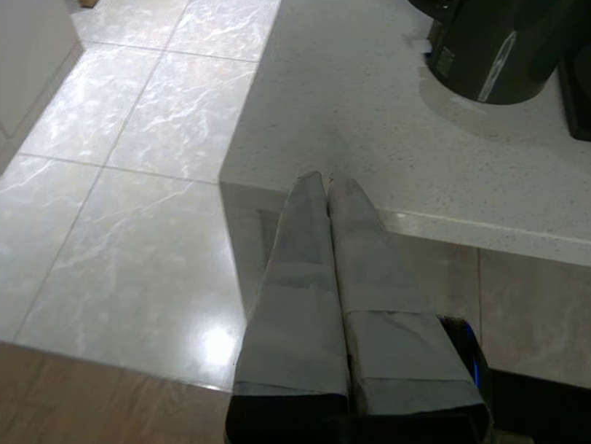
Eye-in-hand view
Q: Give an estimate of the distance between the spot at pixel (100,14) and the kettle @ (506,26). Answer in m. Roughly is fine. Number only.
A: 2.00
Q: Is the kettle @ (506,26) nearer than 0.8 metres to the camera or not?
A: Yep
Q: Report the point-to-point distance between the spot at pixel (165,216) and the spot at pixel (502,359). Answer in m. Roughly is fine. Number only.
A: 1.03
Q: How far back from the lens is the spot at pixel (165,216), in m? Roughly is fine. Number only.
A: 1.45
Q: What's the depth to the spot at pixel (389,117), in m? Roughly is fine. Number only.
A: 0.51
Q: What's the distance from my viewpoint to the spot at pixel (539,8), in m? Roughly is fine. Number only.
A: 0.43
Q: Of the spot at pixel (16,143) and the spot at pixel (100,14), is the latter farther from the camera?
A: Yep
